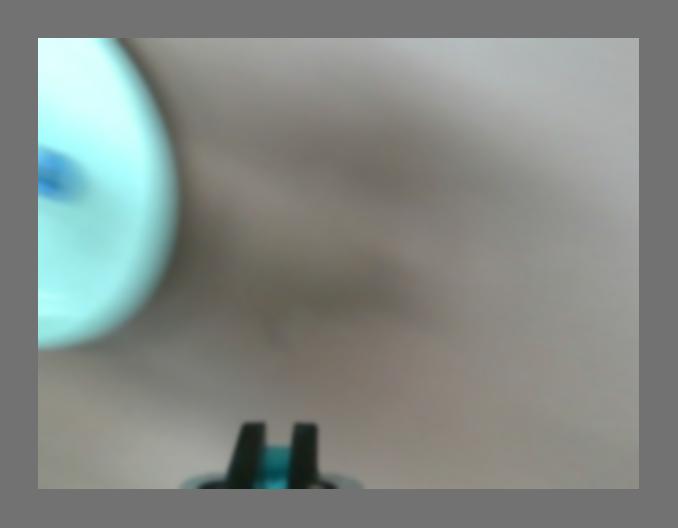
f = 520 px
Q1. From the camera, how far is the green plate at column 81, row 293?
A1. 269 millimetres.

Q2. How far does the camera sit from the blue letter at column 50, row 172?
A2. 253 millimetres.

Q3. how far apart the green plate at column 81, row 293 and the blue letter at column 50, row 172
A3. 65 millimetres.

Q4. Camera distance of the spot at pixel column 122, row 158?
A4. 242 millimetres.

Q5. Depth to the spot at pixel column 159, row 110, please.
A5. 241 millimetres.

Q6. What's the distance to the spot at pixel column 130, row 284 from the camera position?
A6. 252 millimetres.

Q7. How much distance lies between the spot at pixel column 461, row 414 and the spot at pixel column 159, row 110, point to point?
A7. 228 millimetres.

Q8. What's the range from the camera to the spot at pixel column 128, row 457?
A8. 335 millimetres.

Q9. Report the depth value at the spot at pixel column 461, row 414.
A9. 295 millimetres.

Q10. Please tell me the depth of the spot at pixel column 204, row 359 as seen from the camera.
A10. 297 millimetres.

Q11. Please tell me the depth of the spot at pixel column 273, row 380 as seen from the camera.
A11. 298 millimetres.

